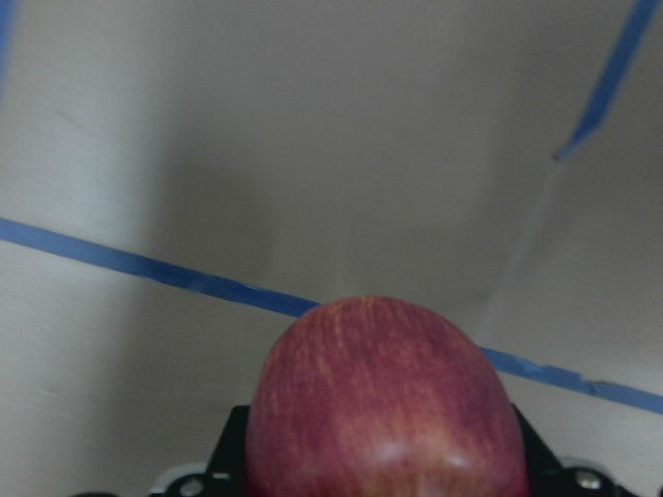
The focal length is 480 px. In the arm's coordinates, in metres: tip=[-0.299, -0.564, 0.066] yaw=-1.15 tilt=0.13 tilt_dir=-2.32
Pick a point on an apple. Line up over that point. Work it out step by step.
Apple: pixel (378, 403)
Where the gripper would land: (352, 333)
Gap right in the image ≈ -0.002 m
Gap up in the image ≈ 0.032 m (measured parallel to the ground, though from here the point appears below the landing spot)
Image right, in the arm's axes = (cos(yaw), sin(yaw)) = (cos(-1.15), sin(-1.15)) = (0.408, -0.913)
Image up, in the arm's axes = (-sin(yaw), cos(yaw)) = (0.913, 0.408)
Move = gap right · image right + gap up · image up = -0.002 · (0.408, -0.913) + 0.032 · (0.913, 0.408) = (0.028, 0.015) m
Target = tip + move = (-0.299, -0.564) + (0.028, 0.015) = (-0.271, -0.549) m
Distance to move = √(0.028² + 0.015²) = 0.032 m
Already lined up (within 0.02 m)? 0.032 ≥ 0.02, so no
